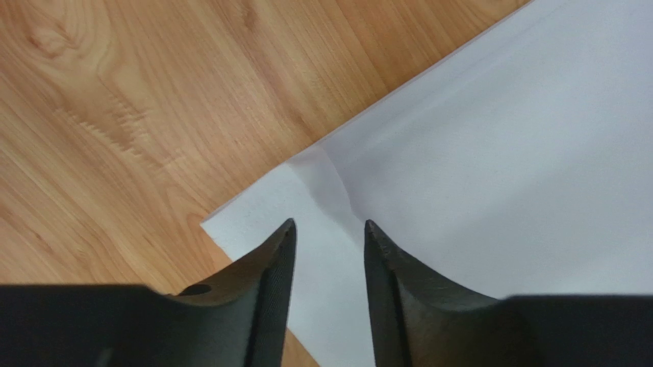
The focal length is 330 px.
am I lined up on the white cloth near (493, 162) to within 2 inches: No
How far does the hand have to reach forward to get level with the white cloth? 2.2 inches
